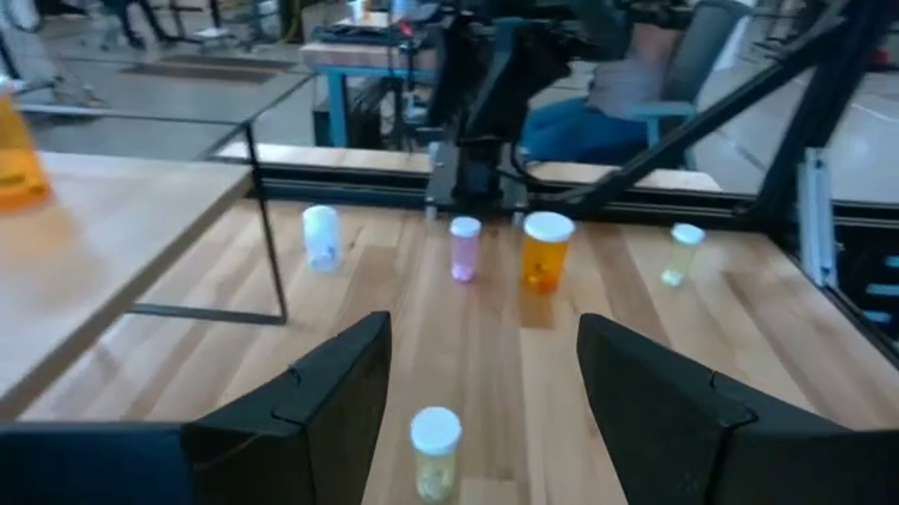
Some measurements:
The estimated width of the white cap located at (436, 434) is 2.8 cm.
